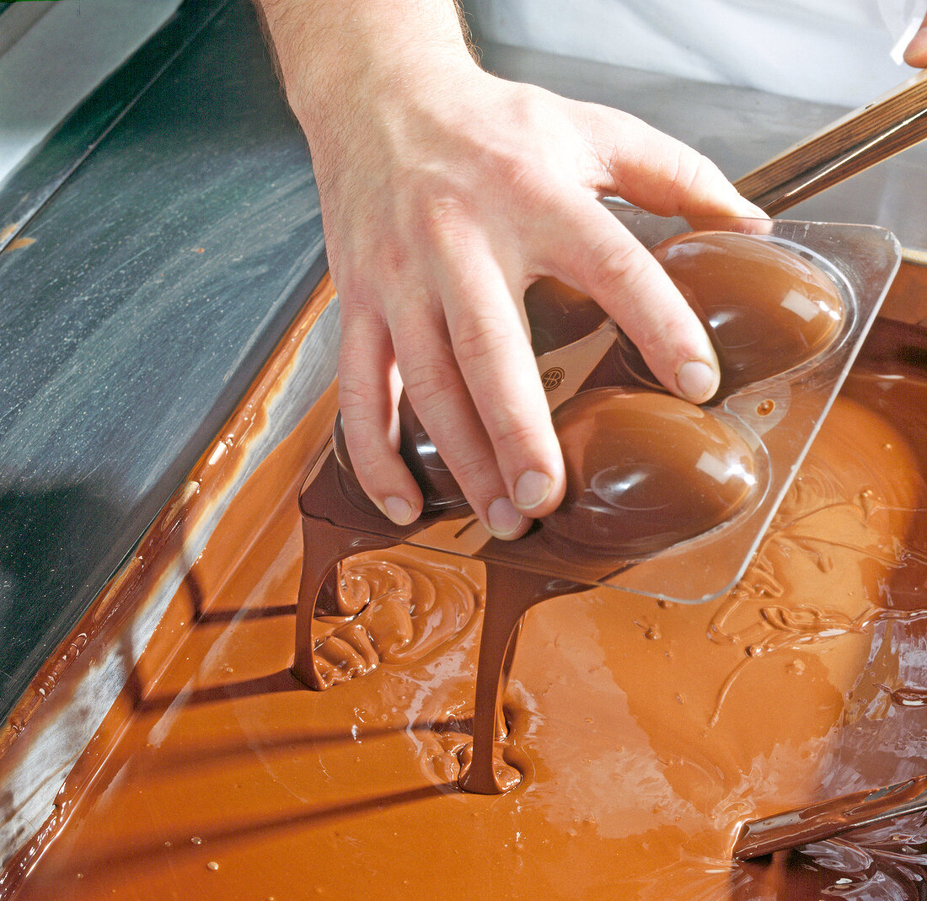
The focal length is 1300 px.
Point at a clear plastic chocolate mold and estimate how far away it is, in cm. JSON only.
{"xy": [648, 437], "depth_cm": 40.3}
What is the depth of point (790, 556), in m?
0.560
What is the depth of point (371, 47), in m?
0.505
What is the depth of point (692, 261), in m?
0.436
